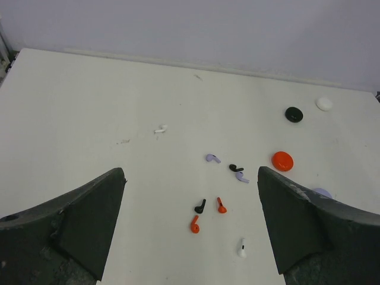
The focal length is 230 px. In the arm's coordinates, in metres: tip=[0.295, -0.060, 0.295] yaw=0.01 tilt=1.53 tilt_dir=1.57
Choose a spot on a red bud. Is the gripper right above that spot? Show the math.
Red bud: pixel (220, 206)
Going straight down, the gripper lands at: (153, 259)
Offset right in the picture ≈ 0.116 m
Offset up in the picture ≈ 0.093 m
Picture right, in the arm's axes = (cos(yaw), sin(yaw)) = (cos(0.01), sin(0.01)) = (1.000, 0.010)
Picture up, in the arm's axes = (-sin(yaw), cos(yaw)) = (-0.010, 1.000)
Move = offset right · picture right + offset up · picture up = 0.116 · (1.000, 0.010) + 0.093 · (-0.010, 1.000) = (0.115, 0.094) m
New position = tip + move = (0.295, -0.060) + (0.115, 0.094) = (0.410, 0.034) m
Distance to move = √(0.115² + 0.094²) = 0.149 m
Lined up (within 0.02 m)? 0.149 ≥ 0.02, so no
